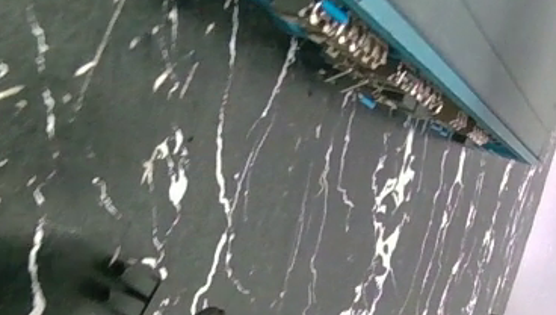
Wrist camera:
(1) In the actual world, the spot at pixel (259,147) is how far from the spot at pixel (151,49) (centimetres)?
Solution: 5.5
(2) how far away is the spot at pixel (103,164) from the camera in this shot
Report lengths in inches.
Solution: 5.6
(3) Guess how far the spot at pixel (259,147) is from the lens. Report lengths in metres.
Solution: 0.194
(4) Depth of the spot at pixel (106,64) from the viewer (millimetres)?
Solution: 138
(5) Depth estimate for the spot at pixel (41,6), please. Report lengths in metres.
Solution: 0.122
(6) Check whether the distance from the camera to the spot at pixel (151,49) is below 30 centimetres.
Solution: yes
